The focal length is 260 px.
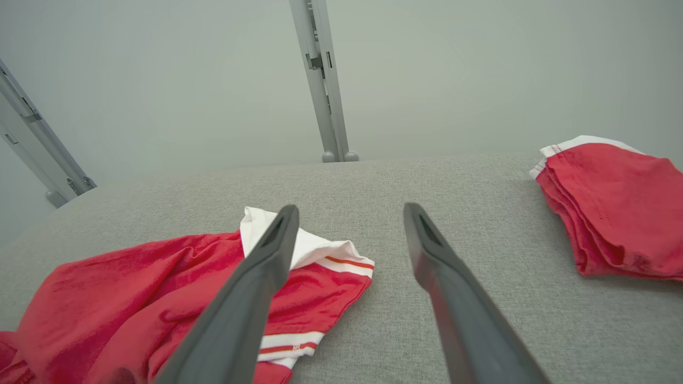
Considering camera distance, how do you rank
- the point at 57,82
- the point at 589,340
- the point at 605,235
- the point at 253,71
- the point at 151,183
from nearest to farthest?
the point at 589,340
the point at 605,235
the point at 151,183
the point at 253,71
the point at 57,82

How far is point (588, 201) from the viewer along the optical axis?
0.220 meters

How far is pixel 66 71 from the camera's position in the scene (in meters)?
0.764

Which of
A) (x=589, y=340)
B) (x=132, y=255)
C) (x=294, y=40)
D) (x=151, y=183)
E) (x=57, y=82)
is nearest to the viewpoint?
(x=589, y=340)

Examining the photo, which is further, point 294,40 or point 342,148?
point 342,148

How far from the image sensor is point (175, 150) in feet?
2.861

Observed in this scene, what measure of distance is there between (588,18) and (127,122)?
1.231 m

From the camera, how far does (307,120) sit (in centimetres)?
73.5

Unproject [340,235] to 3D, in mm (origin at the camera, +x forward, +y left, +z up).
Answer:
(289, -1, -49)

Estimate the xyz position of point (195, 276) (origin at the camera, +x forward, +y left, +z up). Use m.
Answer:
(0.263, 0.146, -0.085)

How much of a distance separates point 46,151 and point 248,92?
2.890 feet

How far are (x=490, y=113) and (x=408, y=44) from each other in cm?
25.2

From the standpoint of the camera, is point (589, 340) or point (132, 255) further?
point (132, 255)

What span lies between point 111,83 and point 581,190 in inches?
43.16

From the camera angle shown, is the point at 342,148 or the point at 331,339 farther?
the point at 342,148

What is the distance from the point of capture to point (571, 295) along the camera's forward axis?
7.77 inches

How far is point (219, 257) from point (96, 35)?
0.843 meters

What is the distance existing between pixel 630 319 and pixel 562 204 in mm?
101

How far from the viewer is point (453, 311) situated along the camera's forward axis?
70mm

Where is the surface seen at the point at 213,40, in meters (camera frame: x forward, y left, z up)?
(0.651, 0.318, 0.379)

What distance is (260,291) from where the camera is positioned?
73 millimetres

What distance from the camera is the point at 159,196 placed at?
446 mm

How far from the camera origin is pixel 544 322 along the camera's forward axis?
0.186 meters
